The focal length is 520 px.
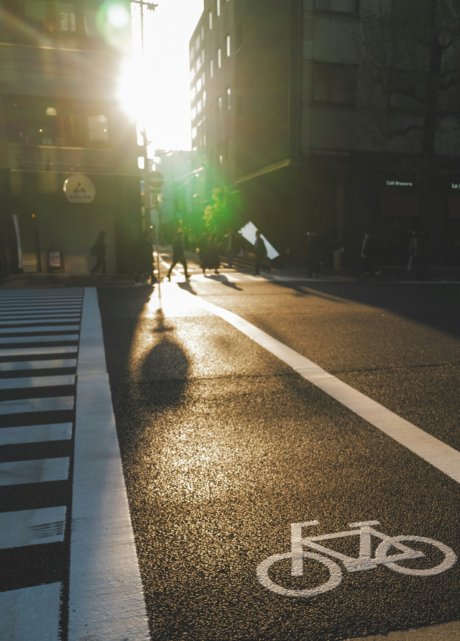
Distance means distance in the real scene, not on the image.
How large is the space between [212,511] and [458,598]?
1527mm

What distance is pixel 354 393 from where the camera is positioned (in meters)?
6.16

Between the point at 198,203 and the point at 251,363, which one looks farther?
the point at 198,203

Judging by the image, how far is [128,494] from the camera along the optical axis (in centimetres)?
374

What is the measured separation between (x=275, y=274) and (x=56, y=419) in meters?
20.2

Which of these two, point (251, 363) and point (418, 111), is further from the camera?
point (418, 111)

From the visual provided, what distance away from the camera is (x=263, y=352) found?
27.0ft

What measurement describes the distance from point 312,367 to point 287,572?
4.69m

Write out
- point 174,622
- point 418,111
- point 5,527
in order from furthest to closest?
point 418,111, point 5,527, point 174,622

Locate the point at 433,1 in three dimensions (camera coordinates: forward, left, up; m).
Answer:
(20.23, -7.86, 12.32)

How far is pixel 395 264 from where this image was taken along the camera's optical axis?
2986 cm

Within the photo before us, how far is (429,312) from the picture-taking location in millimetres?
12625

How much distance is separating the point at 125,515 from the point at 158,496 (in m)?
0.33

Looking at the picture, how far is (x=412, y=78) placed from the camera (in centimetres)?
2127

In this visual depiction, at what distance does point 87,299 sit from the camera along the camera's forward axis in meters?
15.2

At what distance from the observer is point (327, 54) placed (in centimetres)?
2716

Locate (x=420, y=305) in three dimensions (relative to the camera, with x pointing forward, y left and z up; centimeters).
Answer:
(1391, -506, 40)

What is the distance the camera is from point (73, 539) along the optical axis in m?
3.14

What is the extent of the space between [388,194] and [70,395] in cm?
2651

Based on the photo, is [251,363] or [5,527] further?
[251,363]

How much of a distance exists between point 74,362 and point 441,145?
89.8 ft

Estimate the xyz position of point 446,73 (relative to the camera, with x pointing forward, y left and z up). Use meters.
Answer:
(20.78, -8.59, 9.79)

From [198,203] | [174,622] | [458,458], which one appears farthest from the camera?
[198,203]
